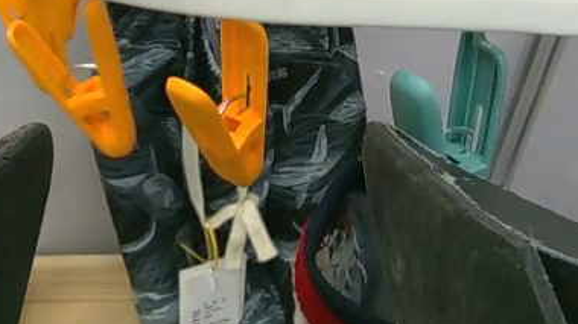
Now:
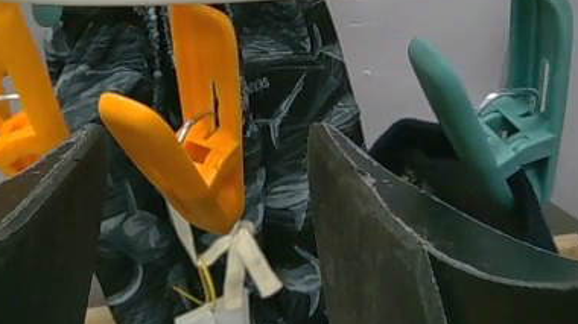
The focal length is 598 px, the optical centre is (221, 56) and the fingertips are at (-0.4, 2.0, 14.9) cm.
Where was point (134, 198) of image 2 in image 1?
[156, 161]
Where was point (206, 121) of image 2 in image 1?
[240, 101]
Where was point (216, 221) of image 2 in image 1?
[241, 177]
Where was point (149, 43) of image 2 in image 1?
[185, 26]
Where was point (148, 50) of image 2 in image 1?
[183, 33]
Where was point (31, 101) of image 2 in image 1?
[104, 70]
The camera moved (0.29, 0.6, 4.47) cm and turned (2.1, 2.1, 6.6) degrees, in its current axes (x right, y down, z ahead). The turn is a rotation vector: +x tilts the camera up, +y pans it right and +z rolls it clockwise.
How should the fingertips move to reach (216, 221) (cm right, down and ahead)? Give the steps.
Same point in image 1: (241, 177)
Lens distortion: small
With the camera's turn undone = (241, 177) rotated by (-2.1, -2.1, -6.6) degrees = (234, 198)
Shift in y = 198 - 221 = -23 px
Pixels from centre = 198 - 56 = 142 px
Depth = (focal length * move down - pixels from centre * move ahead) / shift = (598 * 0.6 - 142 * 4.47) / (-23) = (358.8 - 634.74) / (-23) = -275.94 / (-23) = 12.0 cm
Right of the camera = (x - centre x) * depth / focal length = (216 - 221) * 12.0 / 598 = -0.1 cm
Down from the camera = (y - centre y) * depth / focal length = (221 - 56) * 12.0 / 598 = 3.3 cm
From the fingertips = (right, down, depth) - fingertips = (-0.1, 3.3, 12.0) - (-0.4, 2.0, 14.9) = (0.3, 1.3, -2.9) cm
Would the fingertips close on that exact spot? maybe
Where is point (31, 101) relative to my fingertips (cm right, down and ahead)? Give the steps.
Same point in image 1: (104, 70)
Lens distortion: small
With the camera's turn undone = (104, 70) rotated by (-2.1, -2.1, -6.6) degrees = (85, 107)
Shift in x = 85 - 31 = 54 px
Pixels from centre = 85 - 221 = -136 px
Depth = (focal length * move right - pixels from centre * move ahead) / shift = (598 * 0.29 - (-136) * 4.47) / 54 = (173.42 - (-607.92)) / 54 = 781.34 / 54 = 14.5 cm
Right of the camera = (x - centre x) * depth / focal length = (31 - 221) * 14.5 / 598 = -4.6 cm
Down from the camera = (y - centre y) * depth / focal length = (101 - 56) * 14.5 / 598 = 1.1 cm
From the fingertips = (right, down, depth) - fingertips = (-4.6, 1.1, 14.5) - (-0.4, 2.0, 14.9) = (-4.2, -0.9, -0.4) cm
Would the fingertips close on that exact spot? maybe
